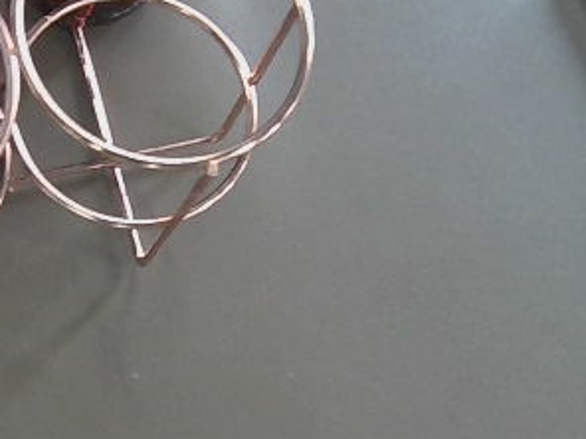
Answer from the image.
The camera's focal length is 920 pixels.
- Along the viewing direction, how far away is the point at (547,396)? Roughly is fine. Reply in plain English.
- I'd estimate 40 cm.
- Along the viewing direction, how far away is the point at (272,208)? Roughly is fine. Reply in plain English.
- I'd estimate 38 cm.
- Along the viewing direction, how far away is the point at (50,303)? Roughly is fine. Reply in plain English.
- I'd estimate 34 cm.
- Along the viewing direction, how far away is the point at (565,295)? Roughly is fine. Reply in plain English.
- I'd estimate 42 cm.
